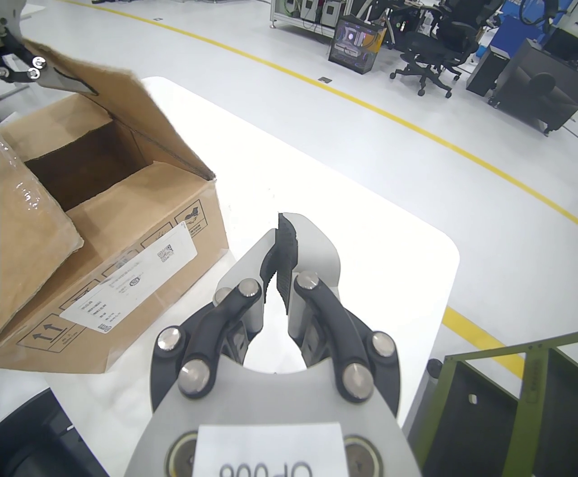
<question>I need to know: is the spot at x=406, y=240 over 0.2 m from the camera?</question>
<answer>Yes</answer>
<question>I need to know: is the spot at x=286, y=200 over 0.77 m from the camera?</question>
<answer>No</answer>
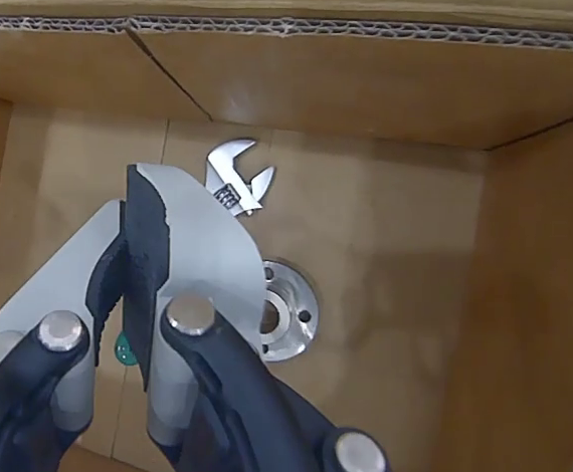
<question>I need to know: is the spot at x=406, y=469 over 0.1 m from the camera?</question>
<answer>Yes</answer>
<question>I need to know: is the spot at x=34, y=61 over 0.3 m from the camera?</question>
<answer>No</answer>
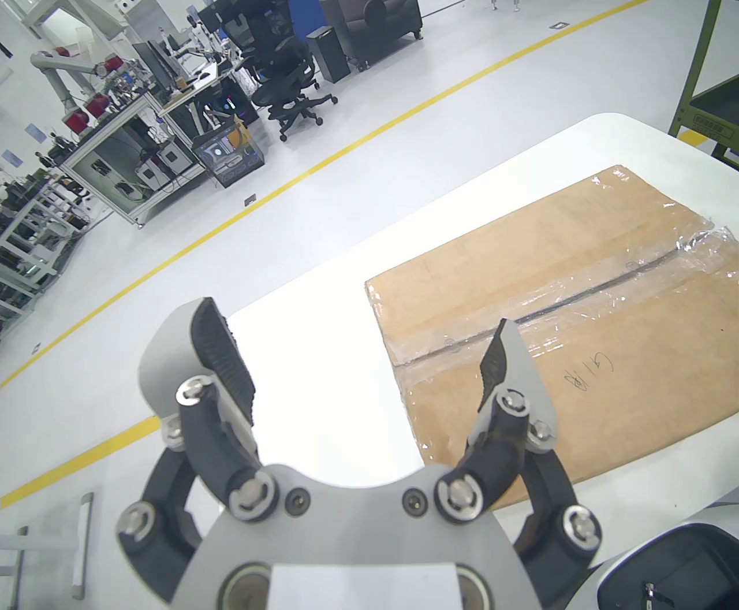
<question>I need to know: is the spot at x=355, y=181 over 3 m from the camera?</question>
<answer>No</answer>
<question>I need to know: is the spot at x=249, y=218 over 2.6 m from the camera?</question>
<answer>No</answer>
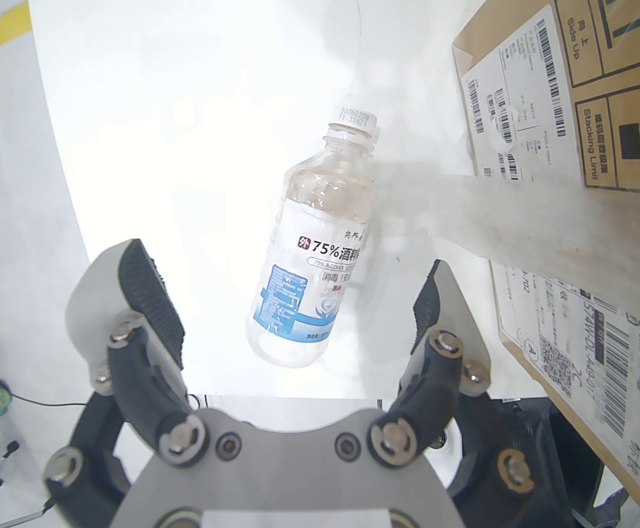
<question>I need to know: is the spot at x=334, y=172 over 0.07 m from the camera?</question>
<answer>Yes</answer>
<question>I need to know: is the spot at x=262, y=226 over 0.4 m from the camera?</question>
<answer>No</answer>
